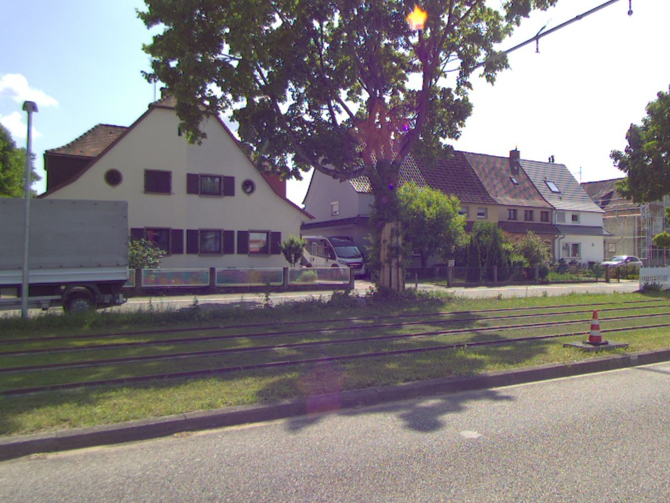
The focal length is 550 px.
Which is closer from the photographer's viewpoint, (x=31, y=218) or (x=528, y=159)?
(x=31, y=218)

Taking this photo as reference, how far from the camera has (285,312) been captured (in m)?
13.9

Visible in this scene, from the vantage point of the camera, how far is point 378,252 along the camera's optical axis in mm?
17983

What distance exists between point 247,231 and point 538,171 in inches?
1244

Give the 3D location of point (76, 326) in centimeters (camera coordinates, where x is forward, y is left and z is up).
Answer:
(1144, 518, -145)

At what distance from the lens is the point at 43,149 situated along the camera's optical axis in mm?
26964

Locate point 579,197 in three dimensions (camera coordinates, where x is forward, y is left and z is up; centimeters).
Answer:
(4922, -2273, 483)

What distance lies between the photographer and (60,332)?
35.1ft

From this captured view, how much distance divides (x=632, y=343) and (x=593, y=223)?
146ft

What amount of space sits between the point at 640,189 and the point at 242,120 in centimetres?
2058

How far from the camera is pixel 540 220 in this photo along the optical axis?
4555 cm

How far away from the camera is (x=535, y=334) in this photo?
9.90 metres

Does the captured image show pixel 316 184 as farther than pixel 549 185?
No

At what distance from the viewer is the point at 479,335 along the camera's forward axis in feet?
32.7

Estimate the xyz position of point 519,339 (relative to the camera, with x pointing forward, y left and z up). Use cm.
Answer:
(940, -324, -148)

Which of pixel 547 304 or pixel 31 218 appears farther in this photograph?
pixel 547 304

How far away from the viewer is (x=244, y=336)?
33.7 feet

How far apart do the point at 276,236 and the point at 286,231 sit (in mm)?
695

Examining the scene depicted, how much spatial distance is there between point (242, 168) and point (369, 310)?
17.5m

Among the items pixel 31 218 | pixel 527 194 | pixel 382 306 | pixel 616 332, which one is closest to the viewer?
pixel 616 332

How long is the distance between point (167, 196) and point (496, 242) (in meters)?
17.7

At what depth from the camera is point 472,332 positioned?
34.1ft

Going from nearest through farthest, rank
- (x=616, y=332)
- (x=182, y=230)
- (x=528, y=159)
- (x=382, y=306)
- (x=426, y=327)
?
1. (x=616, y=332)
2. (x=426, y=327)
3. (x=382, y=306)
4. (x=182, y=230)
5. (x=528, y=159)
